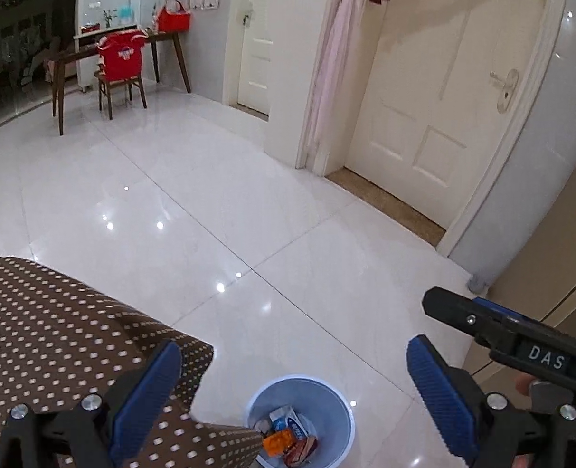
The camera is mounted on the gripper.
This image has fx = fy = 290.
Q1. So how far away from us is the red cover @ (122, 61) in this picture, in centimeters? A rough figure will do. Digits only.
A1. 192

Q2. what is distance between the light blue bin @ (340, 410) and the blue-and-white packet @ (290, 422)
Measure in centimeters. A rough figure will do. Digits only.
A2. 19

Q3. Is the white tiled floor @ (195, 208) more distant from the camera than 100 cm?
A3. Yes

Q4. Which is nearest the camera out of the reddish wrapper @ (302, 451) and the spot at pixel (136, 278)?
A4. reddish wrapper @ (302, 451)

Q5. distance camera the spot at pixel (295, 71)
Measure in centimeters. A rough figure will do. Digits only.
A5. 141

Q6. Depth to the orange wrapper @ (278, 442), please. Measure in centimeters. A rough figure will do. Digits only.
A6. 63

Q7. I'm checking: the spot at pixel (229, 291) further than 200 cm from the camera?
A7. No

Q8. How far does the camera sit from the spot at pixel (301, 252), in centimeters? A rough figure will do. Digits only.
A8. 127

